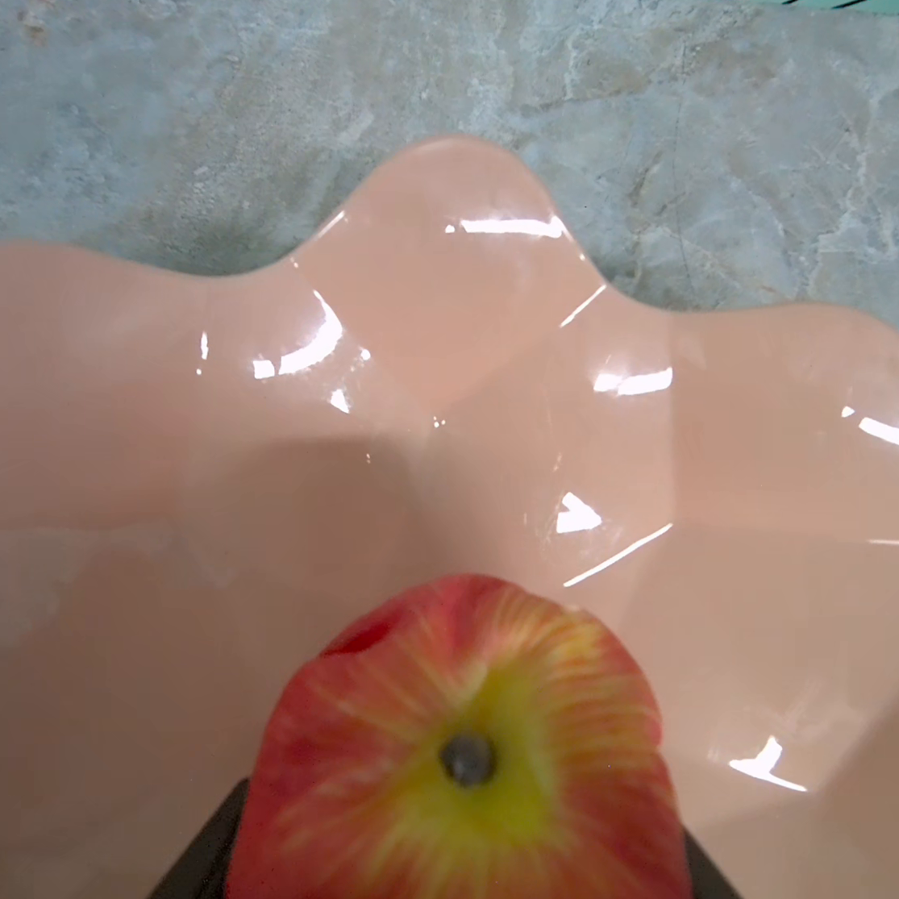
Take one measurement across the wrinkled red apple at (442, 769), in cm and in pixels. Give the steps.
Real size ≈ 5.1 cm
Edge pixels: (254, 769), (666, 769)
Size in the image = 666 - 254 = 412 px
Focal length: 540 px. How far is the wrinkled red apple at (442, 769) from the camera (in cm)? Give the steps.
Distance = focal length · real size / size in the image = 540 · 5.1 / 412 = 6.7 cm
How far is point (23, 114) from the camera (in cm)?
17.8
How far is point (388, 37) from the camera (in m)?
0.21
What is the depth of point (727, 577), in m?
0.14
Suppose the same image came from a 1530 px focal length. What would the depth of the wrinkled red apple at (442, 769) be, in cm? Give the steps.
Distance = focal length · real size / size in the image = 1530 · 5.1 / 412 = 18.9 cm
